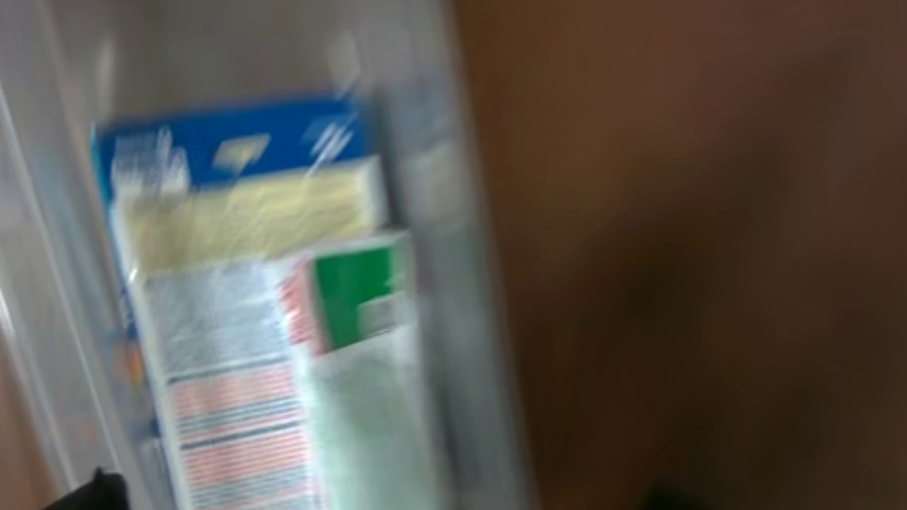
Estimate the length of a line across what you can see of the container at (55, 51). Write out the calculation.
Real size ≈ 21.4 cm
Edge pixels: (4, 336), (485, 252)
Apparent size = sqrt((485 - 4)^2 + (336 - 252)^2) = 488 px
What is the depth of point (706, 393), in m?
0.326
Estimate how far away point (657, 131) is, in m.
0.297
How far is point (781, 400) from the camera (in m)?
0.337
